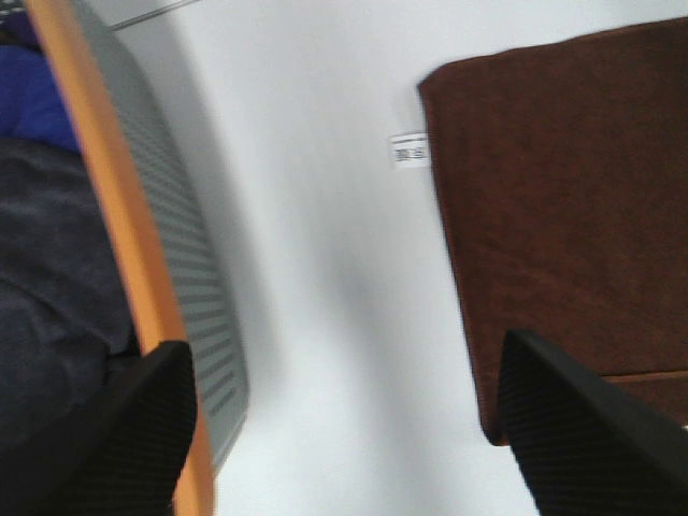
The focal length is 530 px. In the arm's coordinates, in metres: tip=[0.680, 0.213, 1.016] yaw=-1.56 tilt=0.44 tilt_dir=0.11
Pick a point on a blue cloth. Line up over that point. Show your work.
Blue cloth: at (32, 108)
Where the gripper would land: (349, 305)
Gap right in the picture ≈ -0.216 m
Gap up in the picture ≈ 0.131 m
Picture right, in the arm's axes = (cos(yaw), sin(yaw)) = (cos(-1.56), sin(-1.56)) = (0.011, -1.000)
Picture up, in the arm's axes = (-sin(yaw), cos(yaw)) = (1.000, 0.011)
Move = gap right × picture right + gap up × picture up = -0.216 × (0.011, -1.000) + 0.131 × (1.000, 0.011) = (0.129, 0.217) m
Goal = tip + move = (0.680, 0.213) + (0.129, 0.217) = (0.809, 0.430) m
Length of the move = √(0.129² + 0.217²) = 0.252 m
Lined up already (within 0.02 m)? 0.252 ≥ 0.02, so no
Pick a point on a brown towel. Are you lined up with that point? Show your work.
Brown towel: at (560, 140)
Where the gripper would land: (349, 305)
Gap right in the picture ≈ 0.162 m
Gap up in the picture ≈ 0.132 m
Picture right, in the arm's axes = (cos(yaw), sin(yaw)) = (cos(-1.56), sin(-1.56)) = (0.011, -1.000)
Picture up, in the arm's axes = (-sin(yaw), cos(yaw)) = (1.000, 0.011)
Move = gap right × picture right + gap up × picture up = 0.162 × (0.011, -1.000) + 0.132 × (1.000, 0.011) = (0.134, -0.161) m
Goal = tip + move = (0.680, 0.213) + (0.134, -0.161) = (0.814, 0.052) m
Length of the move = √(0.134² + (-0.161)²) = 0.209 m
Lined up (within 0.02 m)? 0.209 ≥ 0.02, so no
